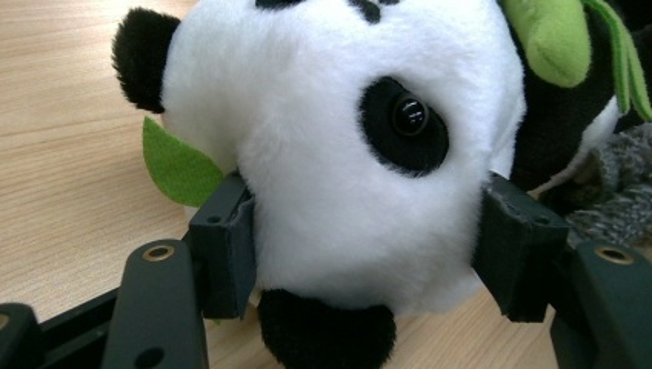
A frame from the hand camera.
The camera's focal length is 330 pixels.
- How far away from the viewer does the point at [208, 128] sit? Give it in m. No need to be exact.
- The depth is 0.09 meters.
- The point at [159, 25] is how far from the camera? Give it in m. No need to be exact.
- Looks like 0.10 meters.
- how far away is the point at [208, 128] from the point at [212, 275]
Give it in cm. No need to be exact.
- Roughly 4 centimeters.
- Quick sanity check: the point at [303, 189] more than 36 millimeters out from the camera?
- yep
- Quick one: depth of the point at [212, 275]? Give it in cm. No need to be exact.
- Maybe 7 centimeters.
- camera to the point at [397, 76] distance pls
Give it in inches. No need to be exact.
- Close to 3 inches.
